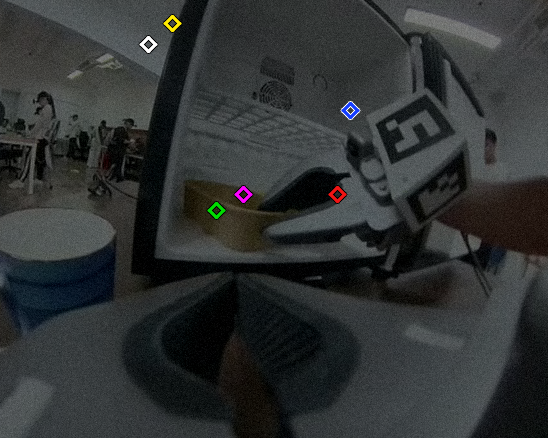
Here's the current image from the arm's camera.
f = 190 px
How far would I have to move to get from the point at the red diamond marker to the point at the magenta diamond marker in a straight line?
17.7 cm
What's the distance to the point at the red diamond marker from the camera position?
18.5 cm
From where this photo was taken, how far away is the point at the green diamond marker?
20.7 cm
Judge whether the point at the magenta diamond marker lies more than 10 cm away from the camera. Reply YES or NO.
YES
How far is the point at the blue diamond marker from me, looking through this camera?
41.9 cm
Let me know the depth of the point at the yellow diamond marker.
180.1 cm
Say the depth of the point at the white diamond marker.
171.7 cm
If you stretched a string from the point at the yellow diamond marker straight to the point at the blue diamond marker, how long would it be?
360.3 cm
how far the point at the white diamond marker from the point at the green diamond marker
344.1 cm
